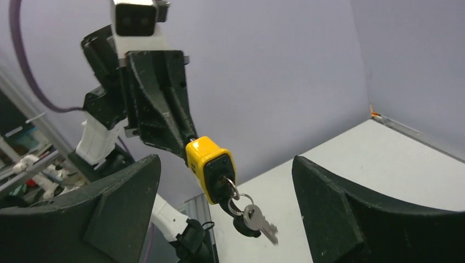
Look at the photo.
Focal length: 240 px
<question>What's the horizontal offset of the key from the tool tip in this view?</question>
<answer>22 mm to the right.</answer>
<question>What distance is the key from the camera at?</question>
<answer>182 mm.</answer>
